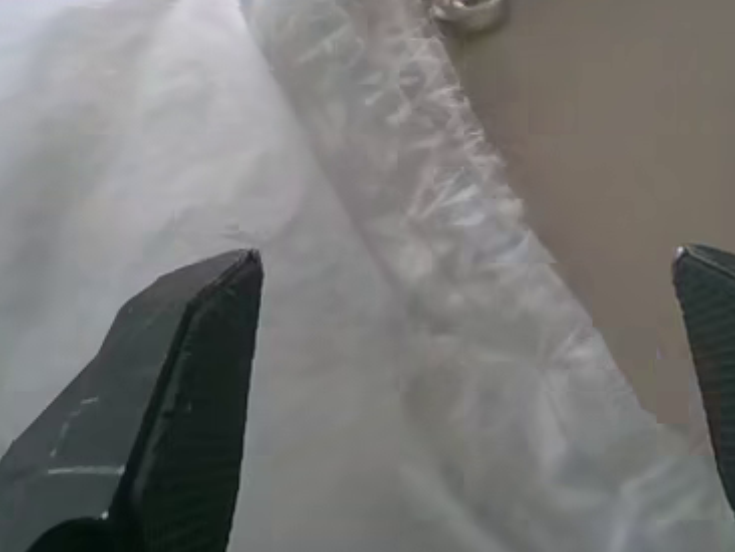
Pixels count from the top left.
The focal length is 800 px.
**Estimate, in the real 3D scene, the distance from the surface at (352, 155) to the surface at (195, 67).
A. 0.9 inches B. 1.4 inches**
B

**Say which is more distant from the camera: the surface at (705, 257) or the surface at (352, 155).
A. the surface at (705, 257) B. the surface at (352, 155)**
B

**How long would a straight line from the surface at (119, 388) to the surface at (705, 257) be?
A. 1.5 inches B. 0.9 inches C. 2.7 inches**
C

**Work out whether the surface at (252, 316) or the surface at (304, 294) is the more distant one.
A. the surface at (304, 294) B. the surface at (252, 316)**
A

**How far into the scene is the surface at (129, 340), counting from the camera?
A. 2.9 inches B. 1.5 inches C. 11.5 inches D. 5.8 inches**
A

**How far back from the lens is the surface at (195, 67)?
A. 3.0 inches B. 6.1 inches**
B

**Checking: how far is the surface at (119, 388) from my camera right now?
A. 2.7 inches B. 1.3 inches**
A

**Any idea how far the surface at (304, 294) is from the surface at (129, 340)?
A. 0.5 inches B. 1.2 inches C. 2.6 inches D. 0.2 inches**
C

